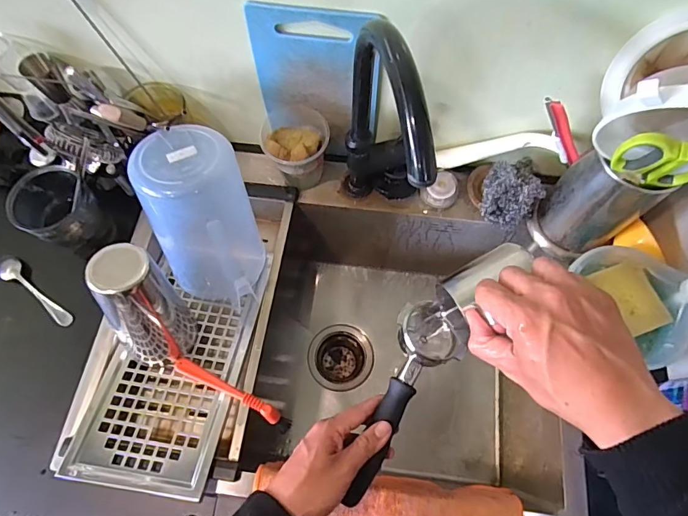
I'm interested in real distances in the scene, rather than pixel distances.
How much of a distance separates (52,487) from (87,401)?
0.374ft

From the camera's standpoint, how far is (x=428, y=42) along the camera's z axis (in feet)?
1.536

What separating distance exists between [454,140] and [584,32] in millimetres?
201

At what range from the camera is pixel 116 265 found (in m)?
0.447

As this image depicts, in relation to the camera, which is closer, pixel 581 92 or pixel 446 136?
pixel 581 92

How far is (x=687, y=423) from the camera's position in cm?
26.5

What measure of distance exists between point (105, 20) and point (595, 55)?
1.763 feet

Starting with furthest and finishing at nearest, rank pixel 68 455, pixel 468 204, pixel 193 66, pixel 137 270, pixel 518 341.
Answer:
1. pixel 468 204
2. pixel 193 66
3. pixel 68 455
4. pixel 137 270
5. pixel 518 341

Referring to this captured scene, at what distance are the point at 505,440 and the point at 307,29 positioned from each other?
0.639 metres

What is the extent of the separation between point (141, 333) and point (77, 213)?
0.167m

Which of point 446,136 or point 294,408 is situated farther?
point 294,408

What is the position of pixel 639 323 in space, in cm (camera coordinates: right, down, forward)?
(33.1, 7.3, 48.9)

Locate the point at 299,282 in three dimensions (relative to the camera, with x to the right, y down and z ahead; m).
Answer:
(-0.095, 0.053, 0.955)

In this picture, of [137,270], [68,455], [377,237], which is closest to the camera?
[137,270]

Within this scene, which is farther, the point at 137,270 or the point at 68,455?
the point at 68,455

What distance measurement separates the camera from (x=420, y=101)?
307 millimetres

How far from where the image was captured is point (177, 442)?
0.508 m

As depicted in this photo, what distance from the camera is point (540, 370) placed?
0.300m

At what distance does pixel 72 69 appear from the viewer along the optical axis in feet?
1.830

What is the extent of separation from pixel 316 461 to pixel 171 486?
18.8cm

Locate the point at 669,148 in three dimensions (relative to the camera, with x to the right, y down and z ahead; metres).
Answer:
(0.299, -0.101, 0.399)

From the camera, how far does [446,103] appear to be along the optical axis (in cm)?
54.2

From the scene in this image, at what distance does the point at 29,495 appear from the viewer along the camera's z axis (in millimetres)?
536
